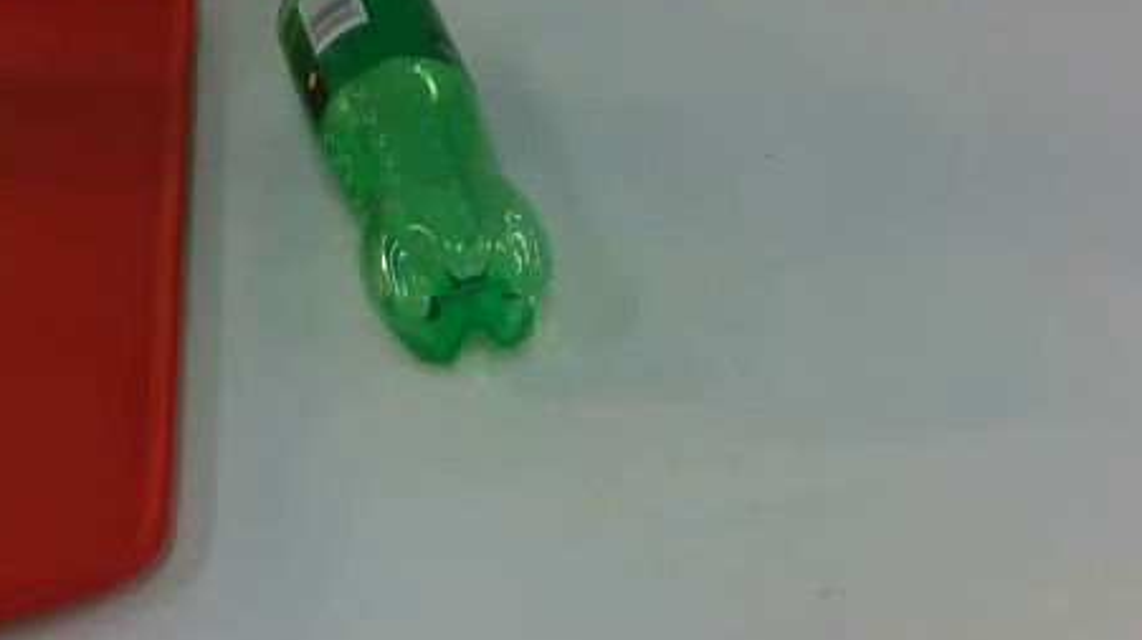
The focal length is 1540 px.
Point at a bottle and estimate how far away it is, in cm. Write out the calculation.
Pixel: (451, 239)
Endpoints: (326, 156), (472, 86)
Size in pixels = √((472 − 326)² + (156 − 86)²) = 162 px
Actual size ≈ 5.6 cm
Distance from the camera = focal length × actual size ÷ size in pixels = 1540 × 5.6 ÷ 162 = 53.2 cm
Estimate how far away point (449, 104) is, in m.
0.525
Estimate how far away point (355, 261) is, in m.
0.552
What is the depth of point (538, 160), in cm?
58.4
